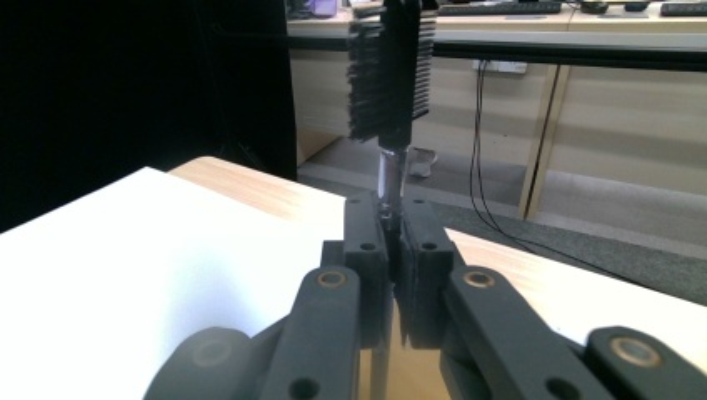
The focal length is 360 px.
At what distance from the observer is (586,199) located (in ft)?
5.004

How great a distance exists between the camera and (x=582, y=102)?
115.6 cm

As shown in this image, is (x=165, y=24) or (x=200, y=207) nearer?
(x=200, y=207)

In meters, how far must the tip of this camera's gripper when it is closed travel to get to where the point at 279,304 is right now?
0.236

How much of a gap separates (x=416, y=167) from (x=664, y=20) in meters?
1.066

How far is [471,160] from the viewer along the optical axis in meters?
1.435

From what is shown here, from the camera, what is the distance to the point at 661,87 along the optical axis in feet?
3.397

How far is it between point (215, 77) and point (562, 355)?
1310 millimetres

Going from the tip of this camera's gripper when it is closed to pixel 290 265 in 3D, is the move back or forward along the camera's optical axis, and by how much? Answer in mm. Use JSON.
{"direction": "forward", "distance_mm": 247}

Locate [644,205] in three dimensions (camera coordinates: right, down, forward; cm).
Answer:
(118.9, 2.7, 146.6)

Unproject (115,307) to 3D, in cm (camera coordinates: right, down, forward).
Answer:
(-21.6, 9.9, 32.8)

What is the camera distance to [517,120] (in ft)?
4.192

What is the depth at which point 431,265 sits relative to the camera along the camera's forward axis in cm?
7.4

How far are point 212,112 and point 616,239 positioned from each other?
5.116ft

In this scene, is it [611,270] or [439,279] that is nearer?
[439,279]

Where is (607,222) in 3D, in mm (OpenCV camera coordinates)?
(1009, 92, 1424)

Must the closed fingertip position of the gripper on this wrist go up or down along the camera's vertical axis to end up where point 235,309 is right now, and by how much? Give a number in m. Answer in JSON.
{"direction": "down", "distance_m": 0.090}

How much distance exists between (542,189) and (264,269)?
5.039 feet

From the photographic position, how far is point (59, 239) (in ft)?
1.396

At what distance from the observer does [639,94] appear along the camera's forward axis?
1.069m

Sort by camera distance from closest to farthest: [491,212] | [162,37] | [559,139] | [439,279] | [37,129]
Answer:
[439,279] < [37,129] < [162,37] < [559,139] < [491,212]

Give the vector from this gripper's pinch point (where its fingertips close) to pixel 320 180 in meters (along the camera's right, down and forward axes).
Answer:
(-0.181, -0.106, 1.844)

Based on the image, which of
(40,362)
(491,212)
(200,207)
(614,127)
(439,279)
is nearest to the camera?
(439,279)

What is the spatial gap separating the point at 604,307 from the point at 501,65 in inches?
42.41

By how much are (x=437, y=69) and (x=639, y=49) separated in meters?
0.678

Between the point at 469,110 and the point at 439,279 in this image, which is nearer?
the point at 439,279

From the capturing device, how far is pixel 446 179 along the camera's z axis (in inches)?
71.98
